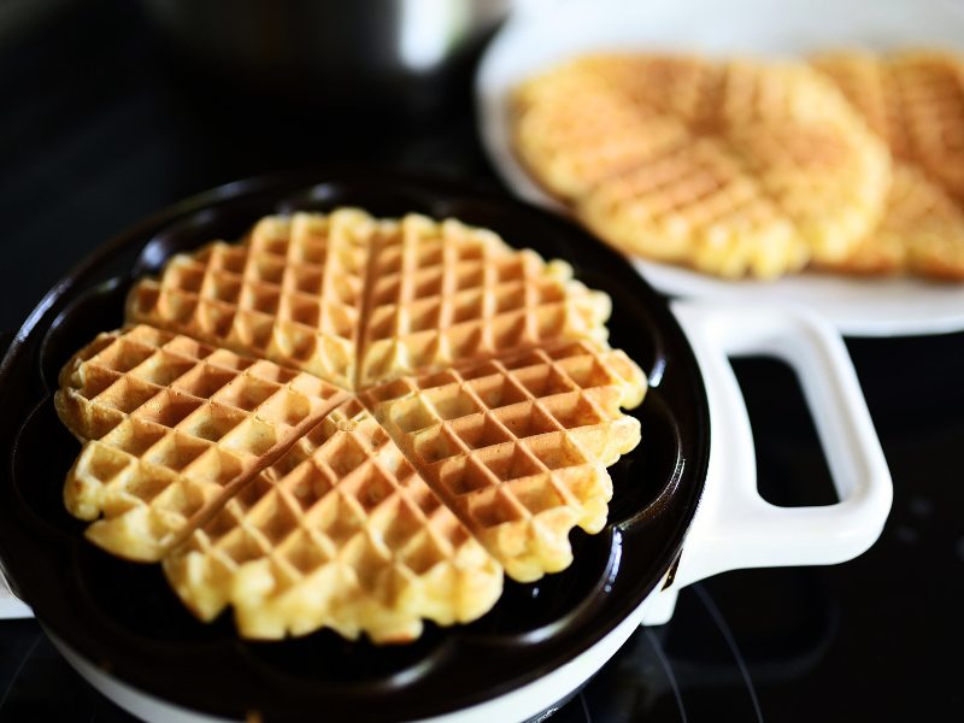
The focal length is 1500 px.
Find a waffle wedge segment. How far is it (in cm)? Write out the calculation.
Location: (338, 545)
Edge pixels: (164, 562), (480, 545)
Size in pixels = √((480 − 164)² + (562 − 545)²) = 316 px
Actual size ≈ 8.8 cm
Depth = focal length × actual size ÷ size in pixels = 1500 × 8.8 ÷ 316 = 41.8 cm
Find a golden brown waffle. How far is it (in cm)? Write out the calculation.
Location: (335, 457)
Edge pixels: (80, 457), (644, 389)
Size in pixels = √((644 − 80)² + (457 − 389)²) = 568 px
Actual size ≈ 17.1 cm
Depth = focal length × actual size ÷ size in pixels = 1500 × 17.1 ÷ 568 = 45.2 cm
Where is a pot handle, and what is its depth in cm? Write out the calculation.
Location: (734, 456)
Edge pixels: (775, 564), (780, 306)
Size in pixels = √((780 − 775)² + (564 − 306)²) = 258 px
Actual size ≈ 8.0 cm
Depth = focal length × actual size ÷ size in pixels = 1500 × 8.0 ÷ 258 = 46.5 cm
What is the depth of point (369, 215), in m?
0.55
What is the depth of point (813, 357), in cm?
49.8
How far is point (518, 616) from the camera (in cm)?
42.4
